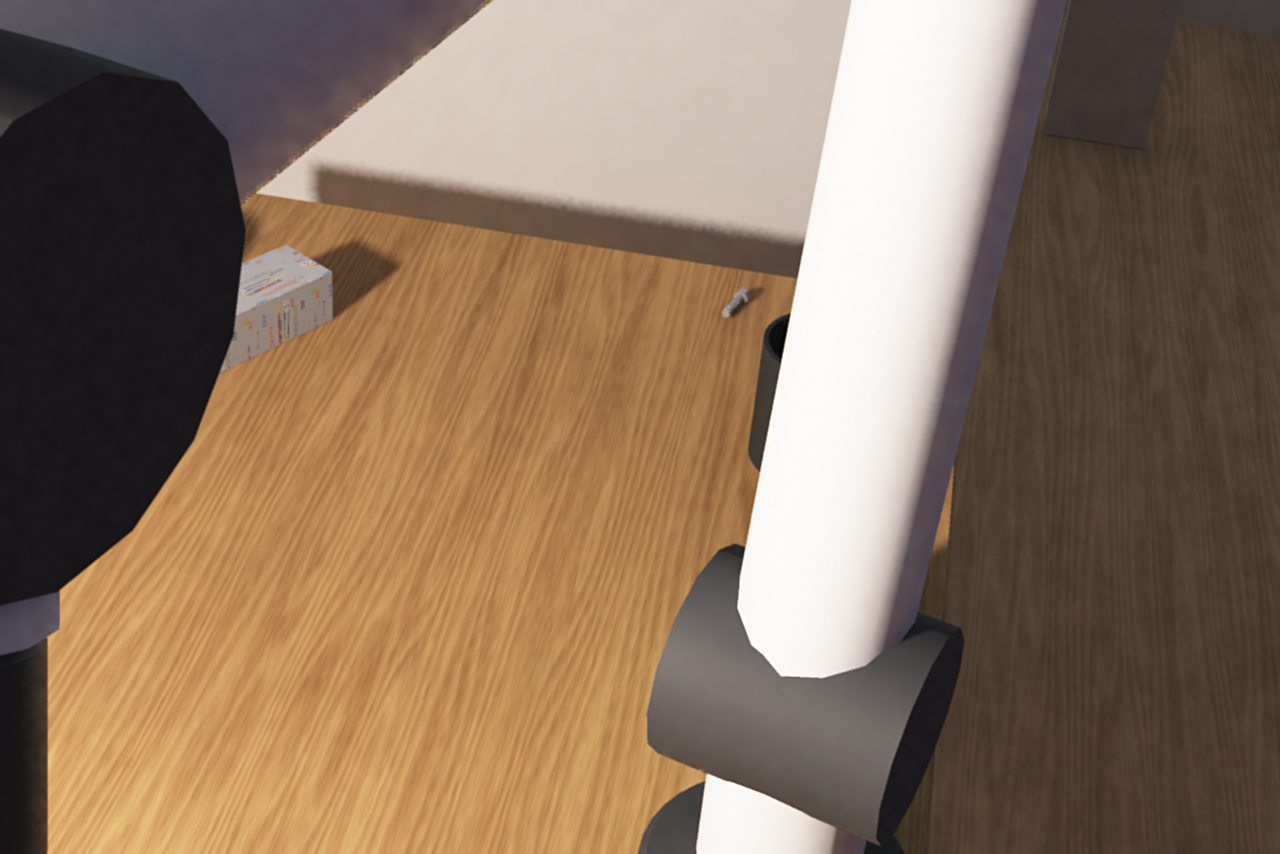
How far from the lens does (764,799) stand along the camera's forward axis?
89.5cm

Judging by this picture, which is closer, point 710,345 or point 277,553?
point 277,553

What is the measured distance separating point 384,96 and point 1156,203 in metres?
1.516

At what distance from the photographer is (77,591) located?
1.138m

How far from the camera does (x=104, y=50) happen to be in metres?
0.379

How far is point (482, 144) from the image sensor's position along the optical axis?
1.749m

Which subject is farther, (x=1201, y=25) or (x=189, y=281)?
(x=1201, y=25)

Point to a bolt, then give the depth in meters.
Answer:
(738, 300), 1.429 meters

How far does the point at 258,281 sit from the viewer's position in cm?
133.9

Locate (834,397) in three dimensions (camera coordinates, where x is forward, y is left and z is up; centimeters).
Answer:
(80.0, -7.5, 1.1)

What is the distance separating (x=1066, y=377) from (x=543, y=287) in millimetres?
1251

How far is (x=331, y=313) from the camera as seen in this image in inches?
54.14

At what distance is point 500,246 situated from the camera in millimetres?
1475

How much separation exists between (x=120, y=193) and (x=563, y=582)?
32.58 inches

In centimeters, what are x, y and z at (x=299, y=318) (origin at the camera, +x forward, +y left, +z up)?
(135.3, 22.2, 7.1)

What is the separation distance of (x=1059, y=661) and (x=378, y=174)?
855mm

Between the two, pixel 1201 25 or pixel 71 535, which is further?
pixel 1201 25

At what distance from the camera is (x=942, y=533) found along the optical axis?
4.083 ft
